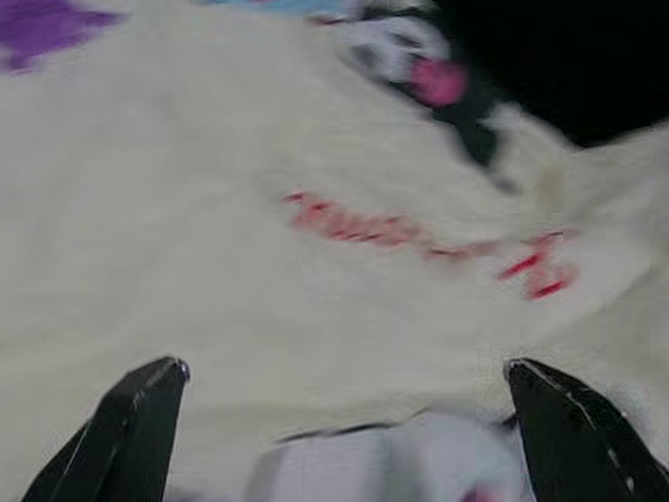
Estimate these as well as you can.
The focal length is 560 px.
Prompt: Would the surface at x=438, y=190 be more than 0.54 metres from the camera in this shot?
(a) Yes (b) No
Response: b

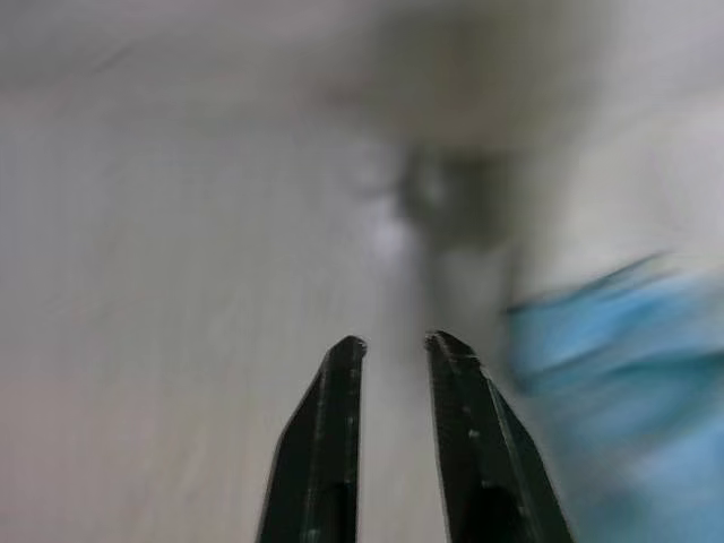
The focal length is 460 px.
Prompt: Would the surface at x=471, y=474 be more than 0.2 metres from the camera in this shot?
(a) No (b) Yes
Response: a

